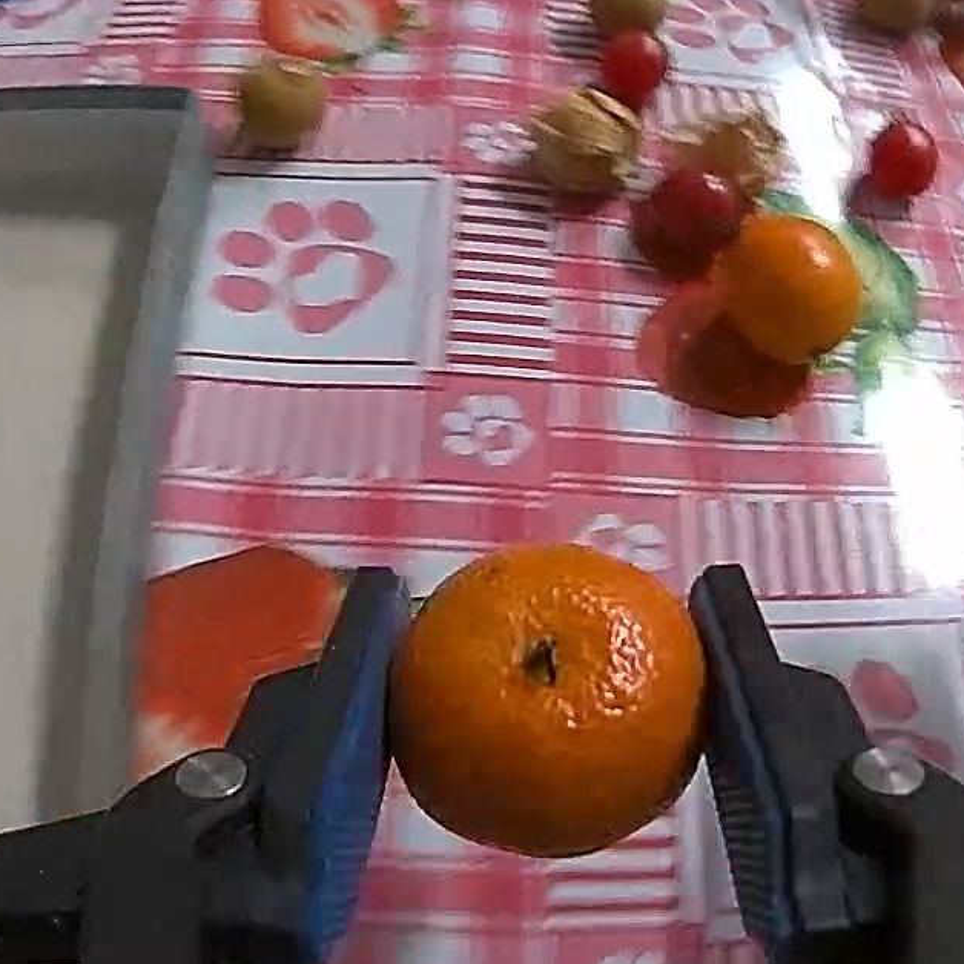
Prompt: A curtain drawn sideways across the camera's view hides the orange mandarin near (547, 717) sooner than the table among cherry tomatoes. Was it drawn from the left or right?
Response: Left

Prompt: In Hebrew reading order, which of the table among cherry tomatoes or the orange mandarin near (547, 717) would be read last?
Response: The orange mandarin

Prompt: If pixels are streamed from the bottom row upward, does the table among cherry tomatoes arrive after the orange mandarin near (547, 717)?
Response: Yes

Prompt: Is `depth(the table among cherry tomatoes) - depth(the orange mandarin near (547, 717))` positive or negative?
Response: Positive

